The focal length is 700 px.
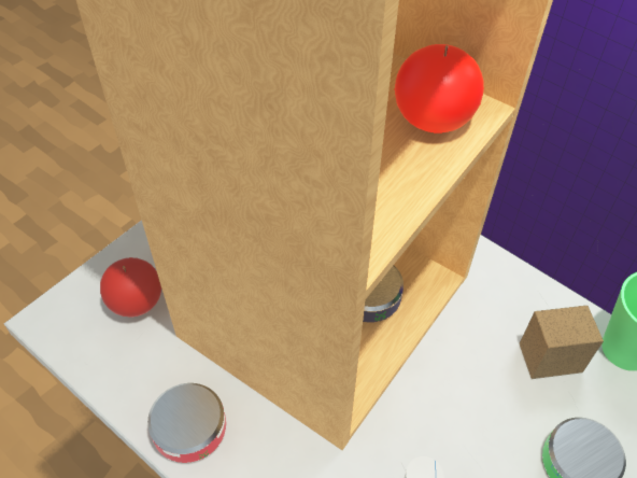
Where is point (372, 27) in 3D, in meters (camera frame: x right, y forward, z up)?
(0.028, 0.360, 0.108)

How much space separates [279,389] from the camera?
79.6 cm

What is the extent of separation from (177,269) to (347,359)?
0.715ft

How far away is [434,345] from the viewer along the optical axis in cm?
89.1

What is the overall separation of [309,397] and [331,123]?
407mm

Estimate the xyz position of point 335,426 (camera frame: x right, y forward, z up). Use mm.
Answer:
(18, 768, -205)

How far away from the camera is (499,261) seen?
97.3cm

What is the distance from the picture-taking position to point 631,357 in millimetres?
841

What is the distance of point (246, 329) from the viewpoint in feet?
2.418

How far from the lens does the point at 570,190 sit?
1158 millimetres

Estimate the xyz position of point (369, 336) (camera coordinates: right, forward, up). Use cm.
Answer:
(6.4, 88.2, -12.2)

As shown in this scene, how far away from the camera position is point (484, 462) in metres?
0.798

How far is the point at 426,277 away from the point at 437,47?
37.5 centimetres

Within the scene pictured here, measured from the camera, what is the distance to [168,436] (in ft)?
2.554

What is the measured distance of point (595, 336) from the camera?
809mm
